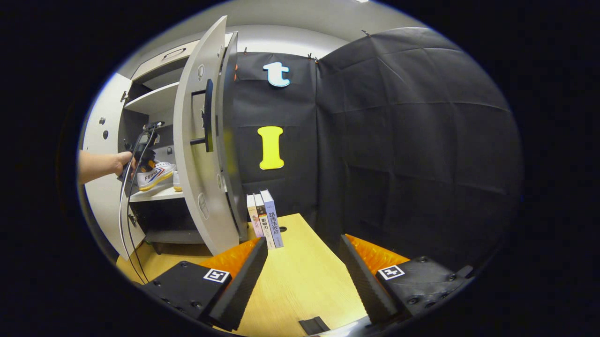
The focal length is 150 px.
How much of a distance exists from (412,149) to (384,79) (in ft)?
1.345

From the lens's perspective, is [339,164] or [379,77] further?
[339,164]

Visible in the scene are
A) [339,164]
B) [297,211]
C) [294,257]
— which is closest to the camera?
[294,257]

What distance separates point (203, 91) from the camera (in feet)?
0.572

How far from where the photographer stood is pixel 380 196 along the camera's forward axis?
679 mm

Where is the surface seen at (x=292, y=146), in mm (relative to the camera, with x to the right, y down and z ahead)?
(-49, -189, 973)

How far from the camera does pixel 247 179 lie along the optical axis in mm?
854

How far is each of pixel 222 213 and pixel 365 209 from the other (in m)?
0.738

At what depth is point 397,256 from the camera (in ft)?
0.249

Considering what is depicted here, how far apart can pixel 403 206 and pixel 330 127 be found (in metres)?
0.699

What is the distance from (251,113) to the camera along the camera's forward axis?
801 mm

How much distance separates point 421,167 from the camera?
471mm

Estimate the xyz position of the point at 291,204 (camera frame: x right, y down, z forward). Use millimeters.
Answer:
(-63, 262, 1039)

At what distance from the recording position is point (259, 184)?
0.896 meters

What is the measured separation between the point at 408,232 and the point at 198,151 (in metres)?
0.875

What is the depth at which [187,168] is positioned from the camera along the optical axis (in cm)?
17.4

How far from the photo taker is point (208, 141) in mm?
196

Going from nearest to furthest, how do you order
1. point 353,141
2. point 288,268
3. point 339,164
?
point 288,268 < point 353,141 < point 339,164

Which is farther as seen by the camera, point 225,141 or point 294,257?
point 294,257

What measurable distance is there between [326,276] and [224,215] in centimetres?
39.3

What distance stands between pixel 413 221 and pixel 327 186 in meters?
0.645

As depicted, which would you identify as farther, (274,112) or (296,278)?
(274,112)

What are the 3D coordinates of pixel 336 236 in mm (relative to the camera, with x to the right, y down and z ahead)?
(279, 563, 1031)
